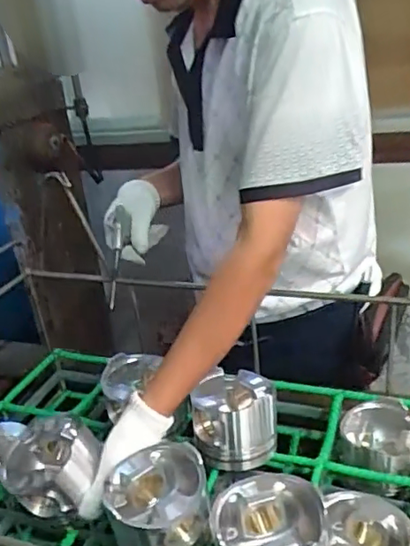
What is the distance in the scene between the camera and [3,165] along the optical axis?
105.2 cm

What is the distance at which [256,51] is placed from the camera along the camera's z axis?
0.66m

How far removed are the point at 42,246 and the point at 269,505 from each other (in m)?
0.74

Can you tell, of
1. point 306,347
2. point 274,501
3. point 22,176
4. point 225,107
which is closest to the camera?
point 274,501

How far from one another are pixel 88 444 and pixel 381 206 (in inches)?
33.24

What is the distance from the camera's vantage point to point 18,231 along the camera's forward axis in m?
1.17

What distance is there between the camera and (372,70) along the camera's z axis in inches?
44.82

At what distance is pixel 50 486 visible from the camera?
62.5 centimetres

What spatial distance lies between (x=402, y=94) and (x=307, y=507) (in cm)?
90.4

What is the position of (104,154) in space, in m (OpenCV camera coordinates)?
(-0.258, -0.304, 1.471)

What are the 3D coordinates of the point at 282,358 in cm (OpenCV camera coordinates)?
(12.6, 13.9, 91.5)

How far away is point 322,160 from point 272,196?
72mm

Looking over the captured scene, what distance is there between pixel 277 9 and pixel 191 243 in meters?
0.42

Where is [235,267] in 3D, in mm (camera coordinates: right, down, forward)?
(37, -7, 681)

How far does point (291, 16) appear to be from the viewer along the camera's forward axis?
2.093ft

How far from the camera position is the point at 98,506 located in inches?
24.88

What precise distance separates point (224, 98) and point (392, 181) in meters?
0.59

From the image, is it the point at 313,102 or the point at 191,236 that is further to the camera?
the point at 191,236

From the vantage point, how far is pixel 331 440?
74.8cm

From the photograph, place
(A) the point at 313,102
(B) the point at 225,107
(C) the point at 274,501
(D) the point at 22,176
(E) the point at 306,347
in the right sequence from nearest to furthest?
(C) the point at 274,501 < (A) the point at 313,102 < (B) the point at 225,107 < (E) the point at 306,347 < (D) the point at 22,176

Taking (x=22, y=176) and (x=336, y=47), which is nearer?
(x=336, y=47)

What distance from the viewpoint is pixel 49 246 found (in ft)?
3.69

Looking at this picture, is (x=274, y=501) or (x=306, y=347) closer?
(x=274, y=501)
